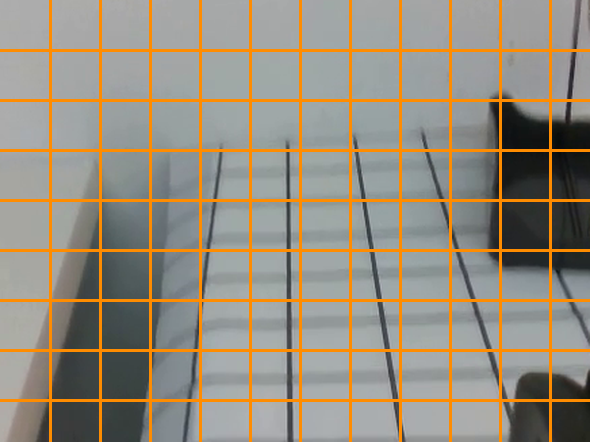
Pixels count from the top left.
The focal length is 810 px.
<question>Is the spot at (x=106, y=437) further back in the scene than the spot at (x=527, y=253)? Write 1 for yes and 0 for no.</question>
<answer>1</answer>
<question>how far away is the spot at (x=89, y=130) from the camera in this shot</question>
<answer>roughly 611 millimeters</answer>
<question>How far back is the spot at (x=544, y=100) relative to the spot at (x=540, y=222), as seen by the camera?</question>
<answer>roughly 88 millimeters</answer>
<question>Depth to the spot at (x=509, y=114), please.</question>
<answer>roughly 577 millimeters</answer>
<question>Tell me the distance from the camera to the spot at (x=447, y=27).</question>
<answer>roughly 585 millimeters</answer>
